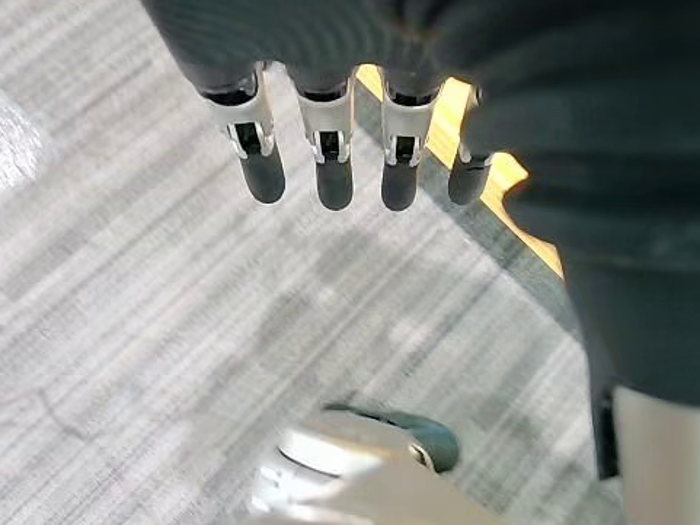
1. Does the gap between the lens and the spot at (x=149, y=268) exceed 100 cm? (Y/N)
N
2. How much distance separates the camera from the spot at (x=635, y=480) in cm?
5.5
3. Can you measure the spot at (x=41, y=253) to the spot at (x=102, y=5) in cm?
35.1
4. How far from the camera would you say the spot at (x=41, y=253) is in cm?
55.3
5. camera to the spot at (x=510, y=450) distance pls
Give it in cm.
52.2
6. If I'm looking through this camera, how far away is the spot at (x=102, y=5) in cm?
62.9
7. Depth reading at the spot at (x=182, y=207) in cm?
57.5
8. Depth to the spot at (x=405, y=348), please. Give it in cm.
54.6
